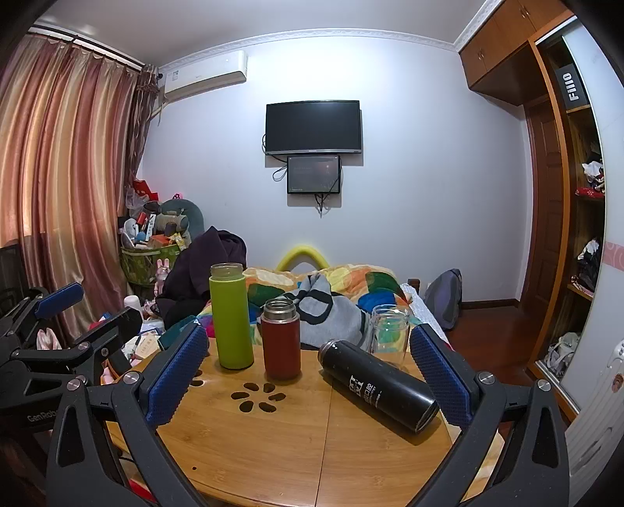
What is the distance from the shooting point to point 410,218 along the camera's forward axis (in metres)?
1.76

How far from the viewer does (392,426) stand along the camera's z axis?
0.801 ft

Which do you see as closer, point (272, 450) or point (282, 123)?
point (272, 450)

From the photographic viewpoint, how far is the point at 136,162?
1804 mm

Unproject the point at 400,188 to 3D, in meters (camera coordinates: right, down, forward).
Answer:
(0.737, -0.548, 1.724)

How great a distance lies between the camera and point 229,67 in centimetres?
150.8

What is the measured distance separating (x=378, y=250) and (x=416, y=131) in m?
1.04

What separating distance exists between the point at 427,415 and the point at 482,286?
7.118 ft

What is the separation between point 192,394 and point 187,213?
186.9cm

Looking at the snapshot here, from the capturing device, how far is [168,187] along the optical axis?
1.95 m

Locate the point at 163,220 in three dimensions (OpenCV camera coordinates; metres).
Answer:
(-1.214, -0.324, 1.783)

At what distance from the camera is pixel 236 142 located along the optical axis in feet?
5.91

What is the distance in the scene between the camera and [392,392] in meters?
0.25

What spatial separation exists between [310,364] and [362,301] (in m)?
0.56

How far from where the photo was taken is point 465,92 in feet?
4.68

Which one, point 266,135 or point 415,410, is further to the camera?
point 266,135

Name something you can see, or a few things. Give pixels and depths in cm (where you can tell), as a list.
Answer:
- black flask (378, 386): 26.6 cm
- clear glass (388, 337)

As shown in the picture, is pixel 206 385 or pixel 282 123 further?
pixel 282 123
